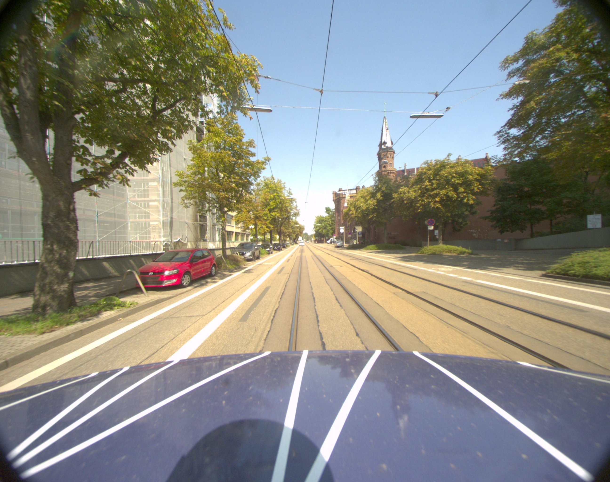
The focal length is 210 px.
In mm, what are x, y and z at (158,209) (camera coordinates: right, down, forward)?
(-15182, -3479, 21962)

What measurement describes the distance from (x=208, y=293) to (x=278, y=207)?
25774mm

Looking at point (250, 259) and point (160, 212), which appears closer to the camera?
point (250, 259)

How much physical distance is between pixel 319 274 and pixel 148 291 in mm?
7061

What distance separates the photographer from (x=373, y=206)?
30.1 m

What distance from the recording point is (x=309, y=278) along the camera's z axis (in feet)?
30.7

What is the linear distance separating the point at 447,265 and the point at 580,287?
589cm

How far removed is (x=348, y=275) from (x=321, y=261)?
24.0 feet

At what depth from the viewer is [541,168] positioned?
878 inches

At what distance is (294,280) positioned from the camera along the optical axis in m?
9.05

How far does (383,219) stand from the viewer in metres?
30.7

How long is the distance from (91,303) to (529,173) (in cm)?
3624

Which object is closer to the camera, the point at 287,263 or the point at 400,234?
the point at 287,263

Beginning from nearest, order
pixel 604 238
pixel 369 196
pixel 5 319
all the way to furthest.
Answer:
pixel 5 319 → pixel 604 238 → pixel 369 196

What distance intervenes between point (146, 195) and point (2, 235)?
36.5 ft

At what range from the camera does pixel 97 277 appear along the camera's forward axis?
933 cm

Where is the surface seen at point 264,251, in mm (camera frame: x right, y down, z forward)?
(-4887, 972, 24886)

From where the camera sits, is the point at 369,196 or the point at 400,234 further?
the point at 400,234

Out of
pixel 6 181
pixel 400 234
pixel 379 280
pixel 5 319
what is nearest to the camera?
pixel 5 319

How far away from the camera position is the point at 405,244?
35.8 meters

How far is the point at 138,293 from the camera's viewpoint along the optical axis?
643cm

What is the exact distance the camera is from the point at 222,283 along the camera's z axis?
369 inches

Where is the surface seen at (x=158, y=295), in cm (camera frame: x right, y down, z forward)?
(-517, 183, 752)
